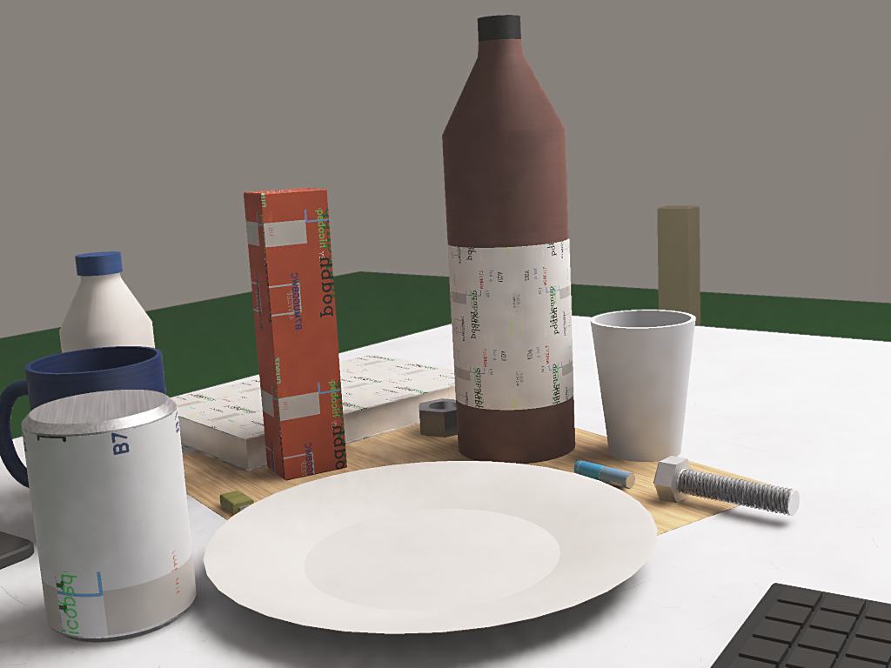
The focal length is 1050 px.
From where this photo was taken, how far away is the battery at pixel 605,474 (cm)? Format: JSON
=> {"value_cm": 69.3}
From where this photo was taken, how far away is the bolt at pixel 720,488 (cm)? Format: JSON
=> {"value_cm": 63.3}
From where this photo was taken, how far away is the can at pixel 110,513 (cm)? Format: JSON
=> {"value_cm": 49.6}
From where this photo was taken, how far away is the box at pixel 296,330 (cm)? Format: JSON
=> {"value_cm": 72.6}
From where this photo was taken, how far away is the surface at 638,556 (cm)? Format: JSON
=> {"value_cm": 53.4}
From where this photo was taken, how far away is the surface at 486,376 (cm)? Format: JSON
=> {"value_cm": 74.2}
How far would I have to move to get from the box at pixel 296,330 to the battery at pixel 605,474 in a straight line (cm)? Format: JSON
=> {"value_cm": 23.1}
